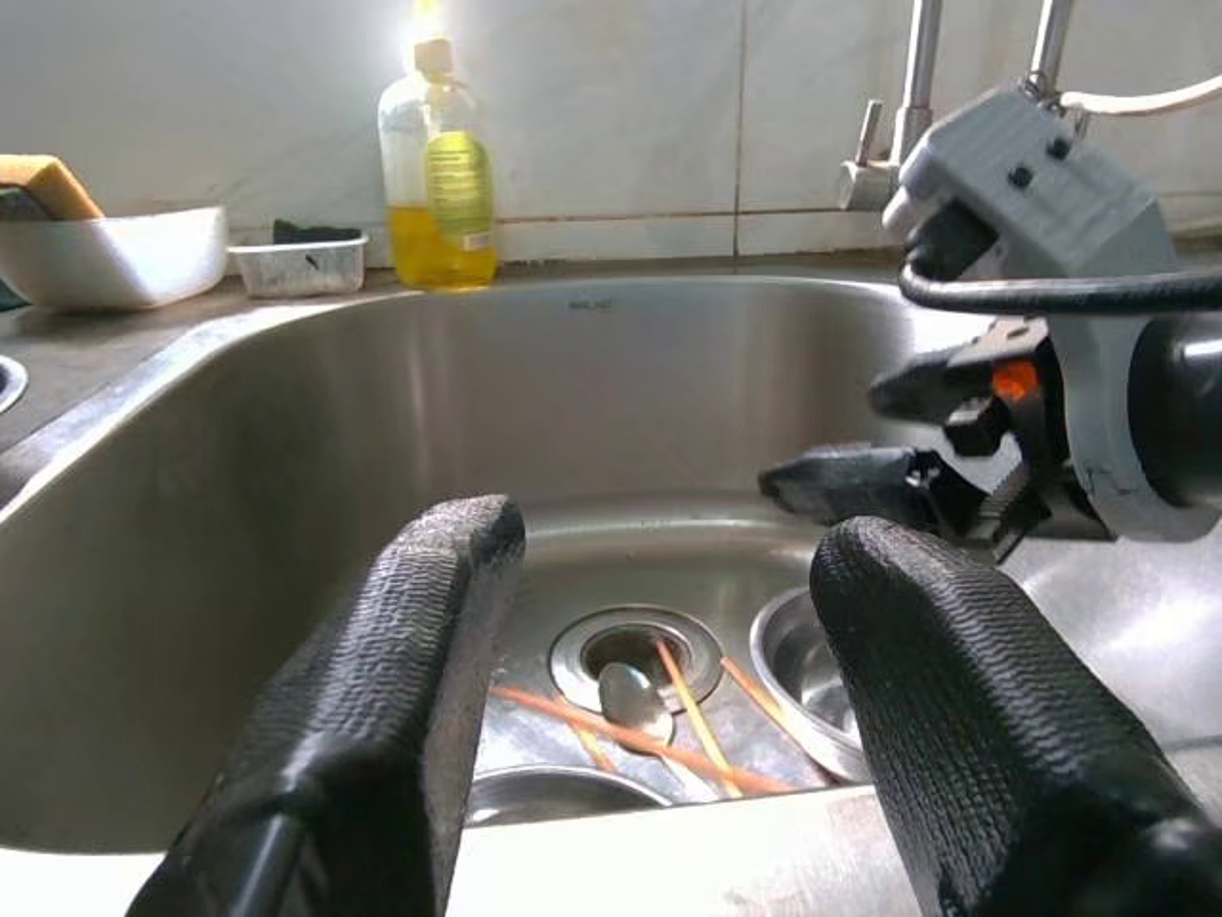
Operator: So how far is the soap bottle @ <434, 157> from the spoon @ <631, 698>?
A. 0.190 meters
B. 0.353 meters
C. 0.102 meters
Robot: B
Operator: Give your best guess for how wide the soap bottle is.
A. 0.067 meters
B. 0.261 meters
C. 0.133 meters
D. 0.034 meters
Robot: A
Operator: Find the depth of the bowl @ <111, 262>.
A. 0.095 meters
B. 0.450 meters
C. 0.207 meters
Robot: B
